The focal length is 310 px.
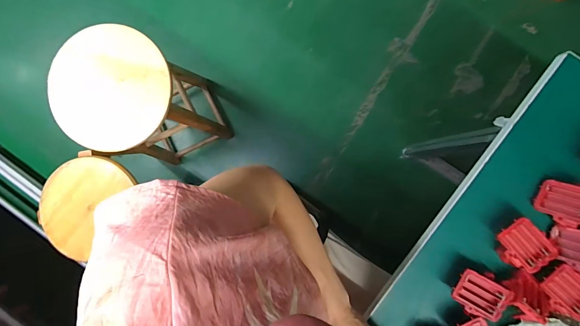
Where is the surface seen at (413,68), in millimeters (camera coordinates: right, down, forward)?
(480, -366, 1230)

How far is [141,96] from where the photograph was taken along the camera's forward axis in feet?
2.309

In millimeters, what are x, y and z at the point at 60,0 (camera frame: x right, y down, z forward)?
(-922, -650, 1234)

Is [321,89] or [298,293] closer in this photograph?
[298,293]

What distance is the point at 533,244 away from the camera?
1.432 ft

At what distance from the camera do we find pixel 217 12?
1.269 metres

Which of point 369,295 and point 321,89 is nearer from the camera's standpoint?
point 369,295

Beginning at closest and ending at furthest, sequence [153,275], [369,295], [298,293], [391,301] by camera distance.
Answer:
[153,275], [298,293], [391,301], [369,295]

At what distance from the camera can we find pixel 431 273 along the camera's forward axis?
48.0 cm

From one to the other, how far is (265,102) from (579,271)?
1030mm

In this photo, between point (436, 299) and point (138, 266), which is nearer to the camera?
point (138, 266)

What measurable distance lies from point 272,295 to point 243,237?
54 mm

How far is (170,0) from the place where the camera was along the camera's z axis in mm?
1249

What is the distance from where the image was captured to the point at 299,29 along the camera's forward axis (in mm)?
1217

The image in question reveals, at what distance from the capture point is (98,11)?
4.032 feet

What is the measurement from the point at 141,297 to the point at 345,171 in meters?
1.081

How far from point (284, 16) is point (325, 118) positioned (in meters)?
0.446

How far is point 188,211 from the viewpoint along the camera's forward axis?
21.7cm

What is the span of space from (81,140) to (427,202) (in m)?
1.029

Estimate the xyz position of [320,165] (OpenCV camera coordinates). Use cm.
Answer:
(11.6, 1.0, 118.0)

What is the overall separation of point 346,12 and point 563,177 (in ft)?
3.224

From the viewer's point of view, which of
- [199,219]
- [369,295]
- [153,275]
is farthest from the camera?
[369,295]

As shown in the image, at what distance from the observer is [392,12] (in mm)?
1188
